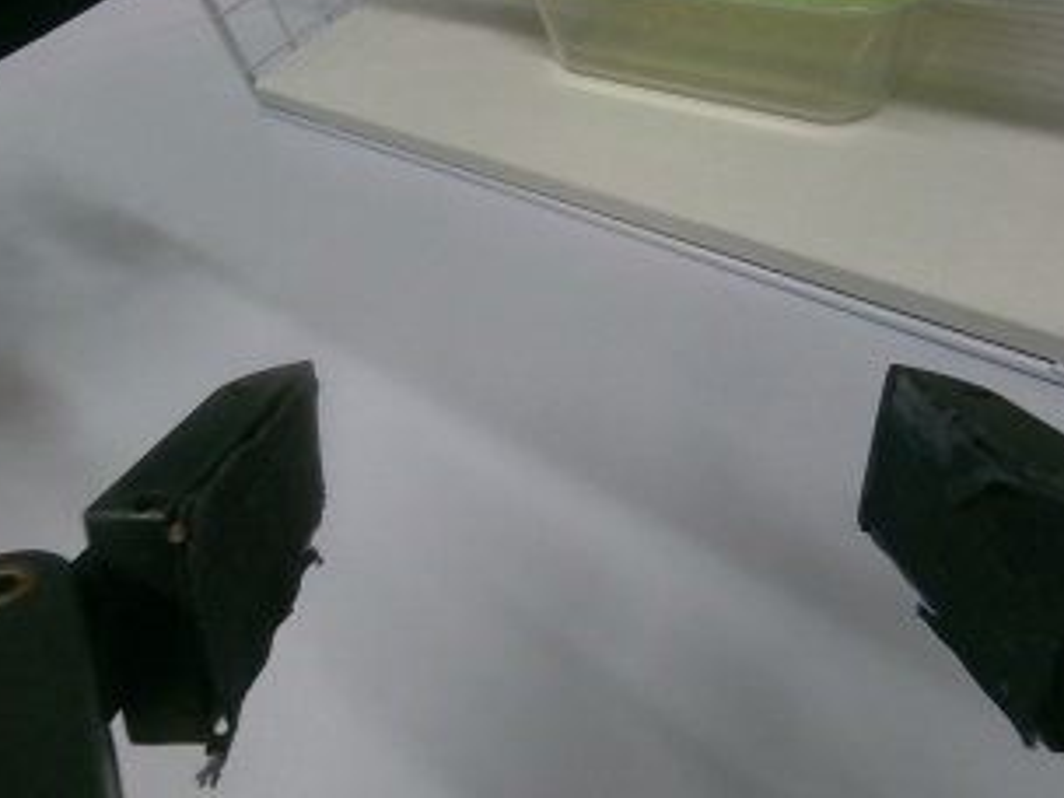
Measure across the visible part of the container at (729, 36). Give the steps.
Actual span ≈ 12.3 cm
Opposite edges: (551, 40), (901, 40)
Apparent span = 901 − 551 = 350 px
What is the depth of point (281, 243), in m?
0.293
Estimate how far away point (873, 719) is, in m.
0.152
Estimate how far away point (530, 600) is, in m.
0.183
